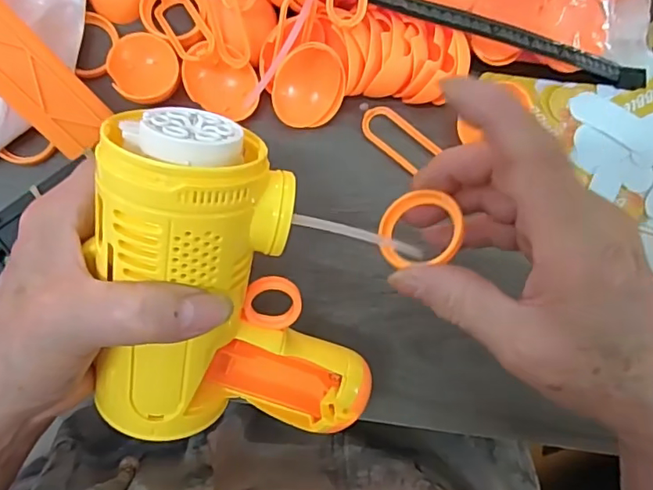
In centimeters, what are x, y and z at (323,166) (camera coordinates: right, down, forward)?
(-0.2, -4.4, 30.0)

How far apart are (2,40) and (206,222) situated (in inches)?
5.84

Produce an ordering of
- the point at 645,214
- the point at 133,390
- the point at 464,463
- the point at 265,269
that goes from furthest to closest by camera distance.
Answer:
the point at 464,463, the point at 645,214, the point at 265,269, the point at 133,390

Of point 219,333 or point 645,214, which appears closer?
point 219,333

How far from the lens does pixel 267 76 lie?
280 mm

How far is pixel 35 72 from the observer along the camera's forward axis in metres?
0.24

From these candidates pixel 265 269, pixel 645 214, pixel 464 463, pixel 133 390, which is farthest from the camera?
pixel 464 463

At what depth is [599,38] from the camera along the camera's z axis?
0.30m

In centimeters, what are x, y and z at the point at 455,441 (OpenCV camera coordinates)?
(9.6, 14.7, 40.4)

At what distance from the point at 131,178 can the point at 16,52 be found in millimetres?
127

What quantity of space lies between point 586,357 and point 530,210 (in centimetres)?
5.2

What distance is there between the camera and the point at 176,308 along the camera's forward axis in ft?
0.56

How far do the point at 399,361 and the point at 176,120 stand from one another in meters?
0.18

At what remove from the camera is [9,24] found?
23.4 cm

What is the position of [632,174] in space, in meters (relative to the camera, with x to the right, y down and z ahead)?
(0.172, -0.039, 0.310)

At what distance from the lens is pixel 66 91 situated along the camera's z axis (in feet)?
0.84

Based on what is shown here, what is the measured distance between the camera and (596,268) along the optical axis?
0.17m

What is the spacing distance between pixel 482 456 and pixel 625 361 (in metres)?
0.26

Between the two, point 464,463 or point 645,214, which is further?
point 464,463

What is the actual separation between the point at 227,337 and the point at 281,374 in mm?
55

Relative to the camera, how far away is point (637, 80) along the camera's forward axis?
307 mm

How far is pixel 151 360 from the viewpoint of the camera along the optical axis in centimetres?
19.8

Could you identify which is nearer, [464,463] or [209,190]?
[209,190]
